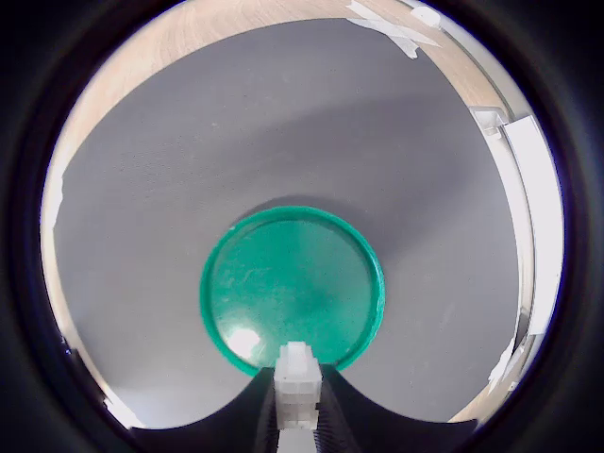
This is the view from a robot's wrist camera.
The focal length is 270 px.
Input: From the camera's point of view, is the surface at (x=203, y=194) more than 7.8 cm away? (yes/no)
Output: yes
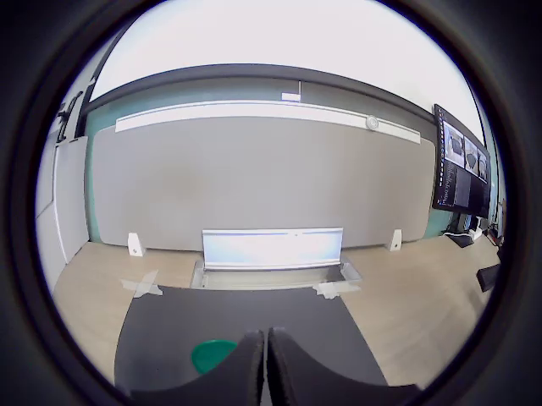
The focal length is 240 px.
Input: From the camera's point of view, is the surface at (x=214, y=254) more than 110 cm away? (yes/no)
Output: no
